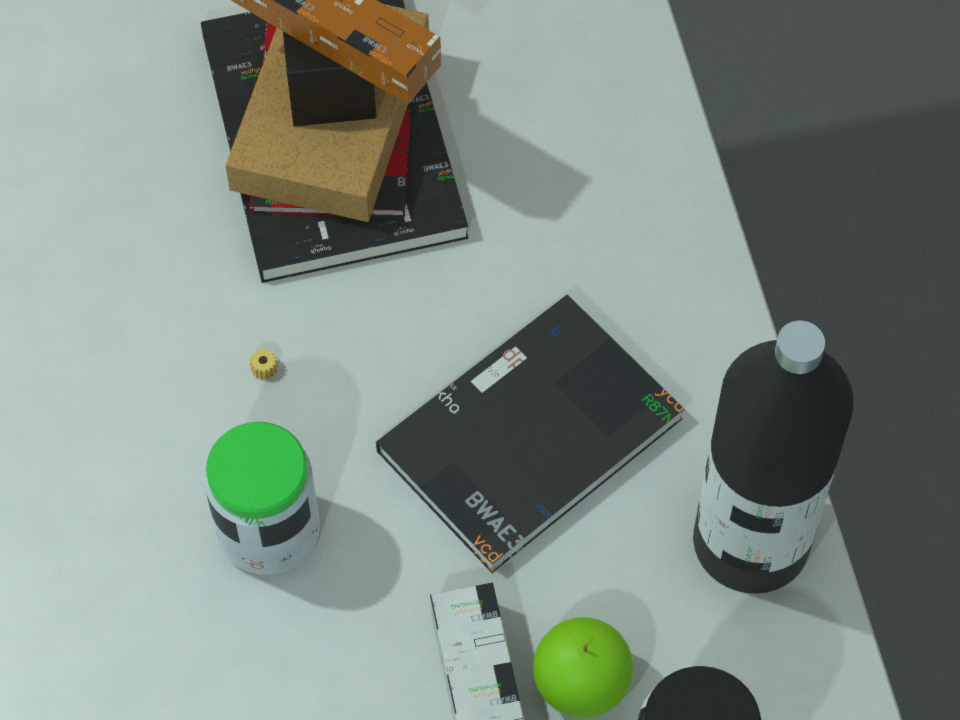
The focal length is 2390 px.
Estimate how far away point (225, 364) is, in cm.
185.7
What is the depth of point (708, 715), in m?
1.578
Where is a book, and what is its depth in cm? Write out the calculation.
Position in the image: (529, 432)
Opposite edges: (431, 509), (625, 352)
Span in pixels = √((625 - 431)² + (509 - 352)²) = 250 px
Real span ≈ 19.6 cm
Depth = focal length × real span / span in pixels = 2390 × 19.6 / 250 = 187.4 cm
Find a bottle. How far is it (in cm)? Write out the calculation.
Position in the image: (771, 460)
Opposite edges: (710, 444), (835, 469)
Span in pixels = √((835 - 710)² + (469 - 444)²) = 127 px
Real span ≈ 8.6 cm
Depth = focal length × real span / span in pixels = 2390 × 8.6 / 127 = 161.8 cm
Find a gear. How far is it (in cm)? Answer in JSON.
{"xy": [263, 364], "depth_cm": 184.1}
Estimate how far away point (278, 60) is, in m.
1.908
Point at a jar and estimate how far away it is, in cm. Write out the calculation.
Position in the image: (262, 498)
Opposite edges: (209, 505), (314, 490)
Span in pixels = √((314 - 209)² + (505 - 490)²) = 106 px
Real span ≈ 7.5 cm
Depth = focal length × real span / span in pixels = 2390 × 7.5 / 106 = 169.1 cm
